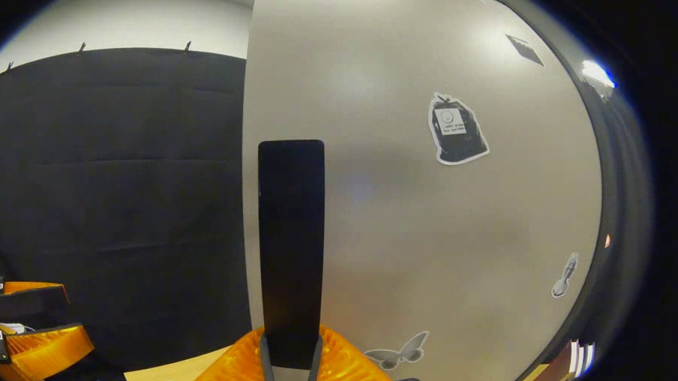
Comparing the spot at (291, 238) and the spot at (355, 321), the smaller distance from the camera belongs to the spot at (291, 238).
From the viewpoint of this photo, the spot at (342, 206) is 15.8 centimeters away.
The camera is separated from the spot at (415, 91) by 16.2 centimeters.
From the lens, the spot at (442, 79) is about 16.2 centimeters away.
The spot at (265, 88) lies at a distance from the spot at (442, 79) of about 14.0 centimeters.
